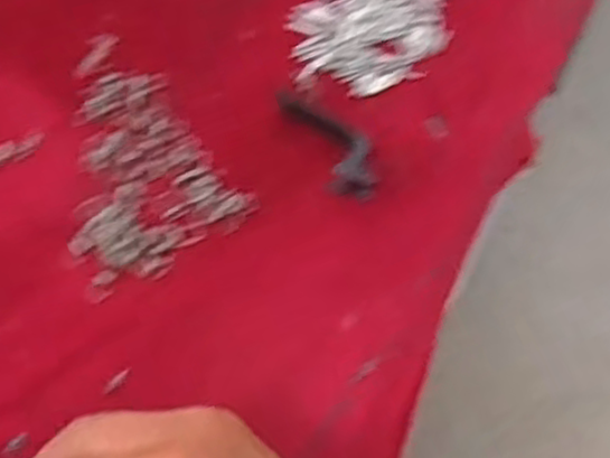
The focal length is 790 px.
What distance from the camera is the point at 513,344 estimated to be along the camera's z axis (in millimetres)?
1156

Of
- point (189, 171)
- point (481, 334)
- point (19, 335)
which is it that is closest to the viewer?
point (19, 335)

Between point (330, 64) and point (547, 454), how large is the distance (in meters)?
0.79

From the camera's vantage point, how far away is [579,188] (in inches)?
50.08

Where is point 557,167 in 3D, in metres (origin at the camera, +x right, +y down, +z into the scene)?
(0.412, -0.100, 1.273)

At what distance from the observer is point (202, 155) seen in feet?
1.53

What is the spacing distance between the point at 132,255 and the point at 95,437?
0.475ft

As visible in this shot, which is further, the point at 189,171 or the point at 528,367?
the point at 528,367

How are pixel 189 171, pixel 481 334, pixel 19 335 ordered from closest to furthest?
pixel 19 335 < pixel 189 171 < pixel 481 334

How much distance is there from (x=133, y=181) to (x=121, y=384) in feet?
0.39

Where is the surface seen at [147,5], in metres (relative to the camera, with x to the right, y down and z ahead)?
(-0.106, -0.151, 0.538)

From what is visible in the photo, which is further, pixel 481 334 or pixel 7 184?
pixel 481 334

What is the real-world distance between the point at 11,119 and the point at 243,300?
0.18 meters

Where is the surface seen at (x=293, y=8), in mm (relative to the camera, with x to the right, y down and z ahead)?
(-8, -150, 538)

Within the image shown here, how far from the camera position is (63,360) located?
1.358ft

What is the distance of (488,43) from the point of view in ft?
1.74

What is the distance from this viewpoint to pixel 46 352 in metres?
0.42

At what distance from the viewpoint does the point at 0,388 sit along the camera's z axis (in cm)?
40.5

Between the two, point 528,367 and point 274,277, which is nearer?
point 274,277

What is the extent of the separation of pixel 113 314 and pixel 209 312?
0.167 feet

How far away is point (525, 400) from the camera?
1125 millimetres

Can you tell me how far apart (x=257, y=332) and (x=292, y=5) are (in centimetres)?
24.0

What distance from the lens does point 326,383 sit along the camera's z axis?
0.41m
